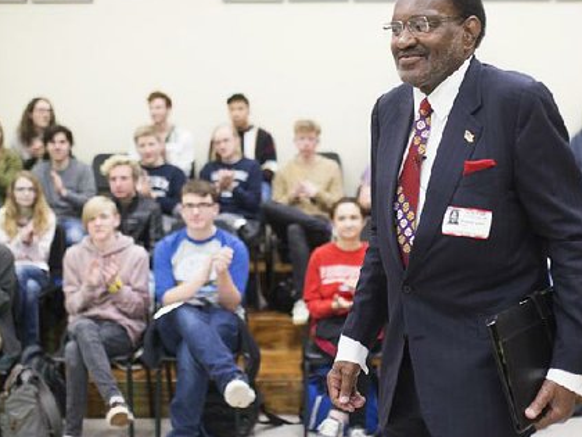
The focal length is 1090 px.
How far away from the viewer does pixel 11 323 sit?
16.6ft

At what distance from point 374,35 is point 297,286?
242 cm

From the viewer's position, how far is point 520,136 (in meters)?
1.94

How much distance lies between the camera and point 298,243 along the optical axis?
6.24 metres

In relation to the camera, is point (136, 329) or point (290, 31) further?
point (290, 31)

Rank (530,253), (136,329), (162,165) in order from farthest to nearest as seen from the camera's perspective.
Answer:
(162,165)
(136,329)
(530,253)

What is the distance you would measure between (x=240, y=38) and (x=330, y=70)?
27.0 inches

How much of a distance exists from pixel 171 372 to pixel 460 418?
144 inches

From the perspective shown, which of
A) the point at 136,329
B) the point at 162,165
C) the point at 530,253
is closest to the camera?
the point at 530,253

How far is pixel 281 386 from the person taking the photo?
5338 mm

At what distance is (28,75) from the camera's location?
26.2 feet

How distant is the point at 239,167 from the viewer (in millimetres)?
6811

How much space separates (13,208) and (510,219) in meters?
4.32

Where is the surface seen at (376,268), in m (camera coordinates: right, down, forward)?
(0.17, 0.10, 2.22)

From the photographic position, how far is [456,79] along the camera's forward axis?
2.02 metres

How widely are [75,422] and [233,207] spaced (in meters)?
2.29

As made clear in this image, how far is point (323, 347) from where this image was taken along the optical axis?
492cm

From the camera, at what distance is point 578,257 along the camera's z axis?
6.28 feet

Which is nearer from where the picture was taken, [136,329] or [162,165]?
[136,329]

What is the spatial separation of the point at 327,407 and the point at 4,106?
13.5 ft

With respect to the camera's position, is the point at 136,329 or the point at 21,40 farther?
the point at 21,40

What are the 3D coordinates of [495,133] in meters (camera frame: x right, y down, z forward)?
(0.37, -0.15, 1.96)

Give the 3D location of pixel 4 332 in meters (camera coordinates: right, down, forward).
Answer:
(-1.28, 0.51, 5.03)
